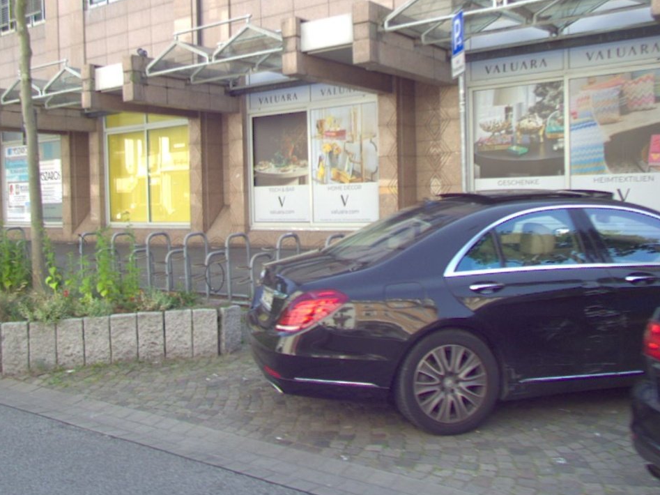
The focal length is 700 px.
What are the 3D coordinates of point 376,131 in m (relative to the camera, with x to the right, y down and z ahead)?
(0.94, -2.30, 14.24)

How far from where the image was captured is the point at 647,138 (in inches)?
459

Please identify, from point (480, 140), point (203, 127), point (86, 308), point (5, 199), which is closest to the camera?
point (86, 308)

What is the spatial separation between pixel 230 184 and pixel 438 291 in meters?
13.2

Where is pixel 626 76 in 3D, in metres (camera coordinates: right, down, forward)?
(4.80, -2.73, 11.72)

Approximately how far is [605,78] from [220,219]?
9.22 meters

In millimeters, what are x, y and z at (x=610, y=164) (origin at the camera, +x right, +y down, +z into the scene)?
(4618, -1345, 11958)

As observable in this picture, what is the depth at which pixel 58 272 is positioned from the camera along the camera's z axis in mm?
7831

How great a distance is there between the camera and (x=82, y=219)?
66.3 feet

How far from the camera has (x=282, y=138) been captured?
51.6 feet

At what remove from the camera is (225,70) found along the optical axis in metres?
15.8

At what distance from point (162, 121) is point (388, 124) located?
747cm

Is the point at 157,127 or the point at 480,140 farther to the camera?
the point at 157,127

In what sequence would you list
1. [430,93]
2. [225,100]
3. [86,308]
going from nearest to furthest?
1. [86,308]
2. [430,93]
3. [225,100]

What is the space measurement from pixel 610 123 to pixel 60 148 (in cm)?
1502

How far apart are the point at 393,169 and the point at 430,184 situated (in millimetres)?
907

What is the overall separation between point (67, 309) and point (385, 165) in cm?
853

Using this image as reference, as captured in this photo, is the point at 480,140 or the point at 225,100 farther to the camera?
the point at 225,100

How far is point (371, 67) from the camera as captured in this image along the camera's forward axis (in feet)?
35.4

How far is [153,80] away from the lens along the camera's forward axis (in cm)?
1375

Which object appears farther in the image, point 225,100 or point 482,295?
point 225,100

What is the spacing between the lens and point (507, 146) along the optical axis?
42.6 ft

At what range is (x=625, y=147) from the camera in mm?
11841
